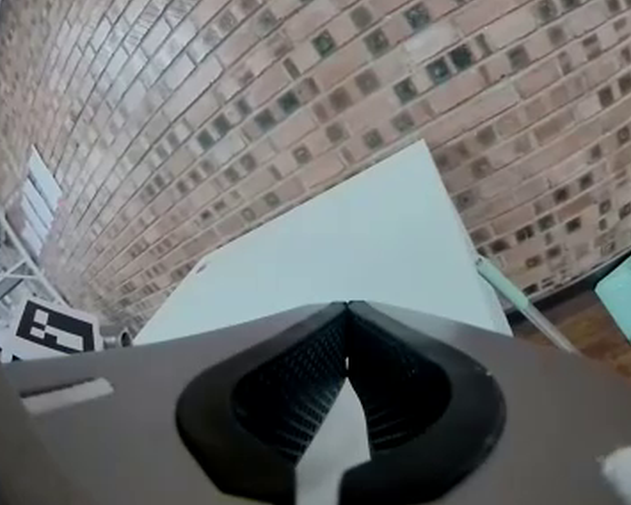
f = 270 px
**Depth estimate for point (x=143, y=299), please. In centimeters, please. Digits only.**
129.4

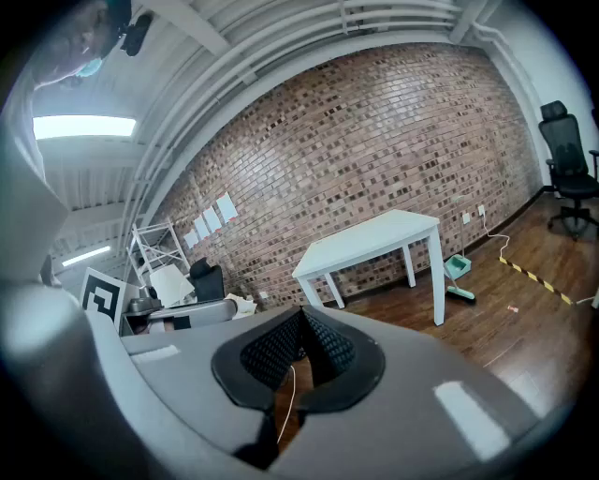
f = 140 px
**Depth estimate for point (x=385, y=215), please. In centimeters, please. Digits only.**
102.0

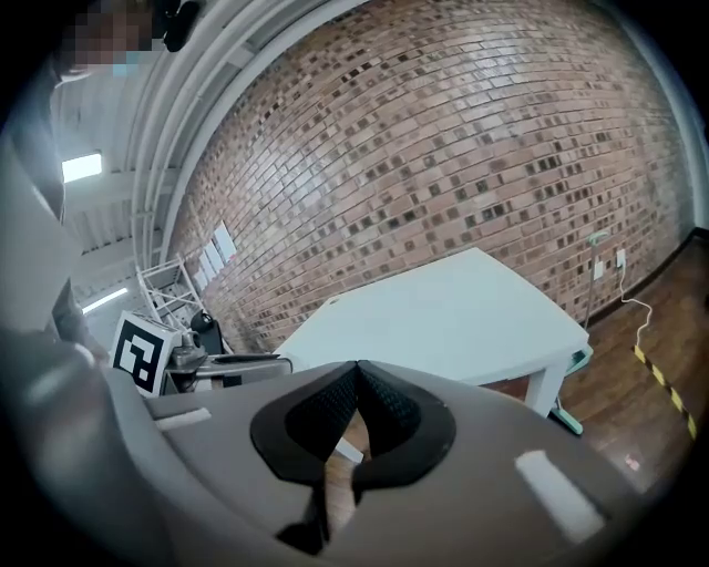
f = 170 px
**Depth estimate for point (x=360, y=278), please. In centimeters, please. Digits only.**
85.9

